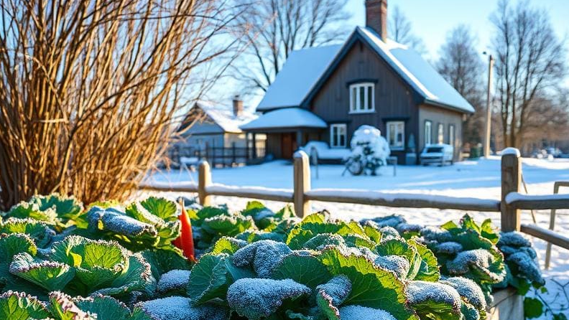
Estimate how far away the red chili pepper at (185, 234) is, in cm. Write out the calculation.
Opposite edges: (181, 199), (187, 259)
Actual span ~ 21.9 cm
Span in the image = sqrt((187 - 181)**2 + (259 - 199)**2) = 60 px
Focal length ~ 540 px
Depth = focal length * actual span / span in the image = 540 * 21.9 / 60 = 197.1 cm
